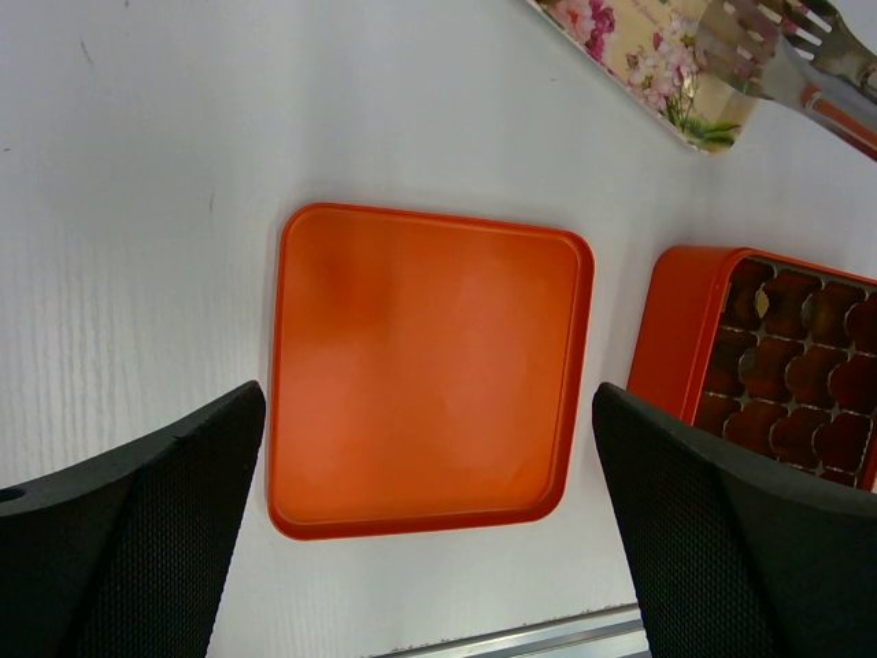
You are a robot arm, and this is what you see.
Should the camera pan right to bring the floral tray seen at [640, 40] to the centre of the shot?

Yes.

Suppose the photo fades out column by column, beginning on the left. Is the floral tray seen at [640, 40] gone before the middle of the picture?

No.

